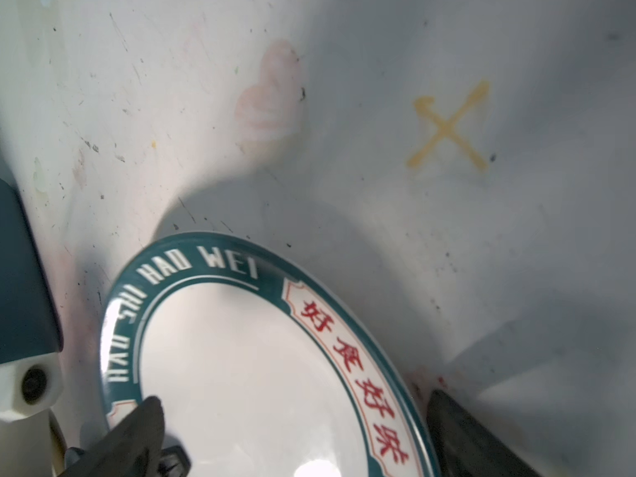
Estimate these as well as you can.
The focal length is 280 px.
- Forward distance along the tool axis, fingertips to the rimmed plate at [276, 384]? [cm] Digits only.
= 2.6
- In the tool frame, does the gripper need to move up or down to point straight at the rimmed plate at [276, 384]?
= down
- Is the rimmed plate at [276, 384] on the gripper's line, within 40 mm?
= Yes.
